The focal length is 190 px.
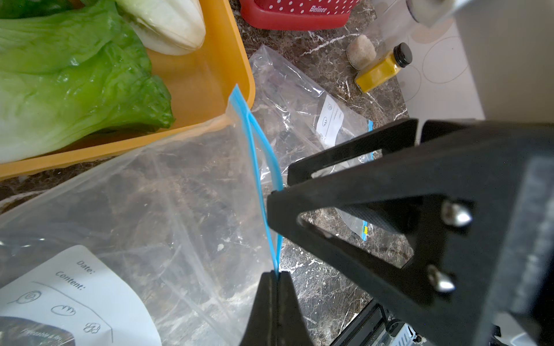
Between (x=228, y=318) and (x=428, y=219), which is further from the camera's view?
(x=228, y=318)

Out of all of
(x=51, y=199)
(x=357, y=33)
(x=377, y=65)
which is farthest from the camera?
(x=357, y=33)

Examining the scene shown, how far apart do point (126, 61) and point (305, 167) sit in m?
0.171

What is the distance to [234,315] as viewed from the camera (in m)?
0.260

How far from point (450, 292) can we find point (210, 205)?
25.2 cm

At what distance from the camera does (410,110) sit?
24.46 inches

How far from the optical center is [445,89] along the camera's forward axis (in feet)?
1.766

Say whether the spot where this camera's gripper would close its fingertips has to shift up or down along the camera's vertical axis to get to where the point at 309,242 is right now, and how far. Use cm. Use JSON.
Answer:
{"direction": "up", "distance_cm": 2.3}

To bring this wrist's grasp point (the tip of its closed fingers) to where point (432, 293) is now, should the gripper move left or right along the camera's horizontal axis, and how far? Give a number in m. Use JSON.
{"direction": "right", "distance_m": 0.051}

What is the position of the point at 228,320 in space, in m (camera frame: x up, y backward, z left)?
(-0.183, -0.255, 0.061)

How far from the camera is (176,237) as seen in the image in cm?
24.2

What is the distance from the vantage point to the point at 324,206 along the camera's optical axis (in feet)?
0.245

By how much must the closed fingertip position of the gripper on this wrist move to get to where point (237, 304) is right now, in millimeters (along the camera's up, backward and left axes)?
(-118, -169, 51)

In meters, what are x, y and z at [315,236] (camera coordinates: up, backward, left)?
(-0.025, -0.080, -0.017)

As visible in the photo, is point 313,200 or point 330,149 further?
point 330,149

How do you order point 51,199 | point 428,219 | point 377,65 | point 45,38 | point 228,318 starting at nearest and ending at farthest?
point 428,219, point 45,38, point 51,199, point 228,318, point 377,65

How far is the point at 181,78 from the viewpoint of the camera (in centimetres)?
26.9

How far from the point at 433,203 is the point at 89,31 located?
0.240 meters

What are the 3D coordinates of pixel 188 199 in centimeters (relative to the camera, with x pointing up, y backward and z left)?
(-3.3, -25.5, 11.3)

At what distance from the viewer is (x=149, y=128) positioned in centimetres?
19.7

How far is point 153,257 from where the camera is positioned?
0.228 metres

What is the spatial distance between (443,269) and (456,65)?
27.05 inches

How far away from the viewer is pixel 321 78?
41.4 cm

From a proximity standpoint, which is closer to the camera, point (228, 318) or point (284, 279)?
point (284, 279)

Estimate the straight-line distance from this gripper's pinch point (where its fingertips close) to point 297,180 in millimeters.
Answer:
60

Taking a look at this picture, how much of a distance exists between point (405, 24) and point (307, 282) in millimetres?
482

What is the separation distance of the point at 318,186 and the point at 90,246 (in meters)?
0.256
